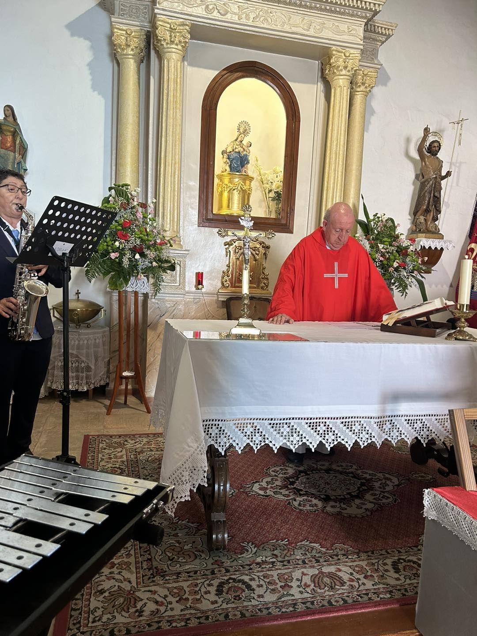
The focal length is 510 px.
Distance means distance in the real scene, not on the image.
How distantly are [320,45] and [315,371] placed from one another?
5.19m

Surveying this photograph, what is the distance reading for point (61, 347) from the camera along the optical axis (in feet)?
17.8

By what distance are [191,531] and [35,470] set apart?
57.8 inches

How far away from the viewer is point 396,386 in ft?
8.38

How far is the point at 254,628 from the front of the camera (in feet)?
6.58

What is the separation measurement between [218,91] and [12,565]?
6.24 m

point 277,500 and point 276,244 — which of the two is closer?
point 277,500

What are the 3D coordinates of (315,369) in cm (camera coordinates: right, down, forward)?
(37, 25, 246)

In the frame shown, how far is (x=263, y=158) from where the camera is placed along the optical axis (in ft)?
22.6

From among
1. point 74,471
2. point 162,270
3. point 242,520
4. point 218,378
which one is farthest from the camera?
point 162,270

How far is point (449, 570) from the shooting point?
1887mm

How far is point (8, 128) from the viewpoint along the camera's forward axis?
5738 mm

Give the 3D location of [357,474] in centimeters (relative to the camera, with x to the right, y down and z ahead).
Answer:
(86, 114, 369)

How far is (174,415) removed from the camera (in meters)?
2.28

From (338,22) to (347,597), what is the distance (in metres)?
6.24

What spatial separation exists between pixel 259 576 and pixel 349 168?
18.4ft

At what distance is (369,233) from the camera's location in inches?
251

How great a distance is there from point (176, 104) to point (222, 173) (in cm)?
108

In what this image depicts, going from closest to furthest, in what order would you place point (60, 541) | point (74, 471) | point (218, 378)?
point (60, 541) < point (74, 471) < point (218, 378)

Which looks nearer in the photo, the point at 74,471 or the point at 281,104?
the point at 74,471

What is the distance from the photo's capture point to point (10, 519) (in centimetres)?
121

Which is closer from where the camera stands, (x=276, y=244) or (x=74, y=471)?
(x=74, y=471)

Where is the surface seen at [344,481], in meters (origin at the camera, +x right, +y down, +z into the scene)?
(0.74, 1.14, 3.54)
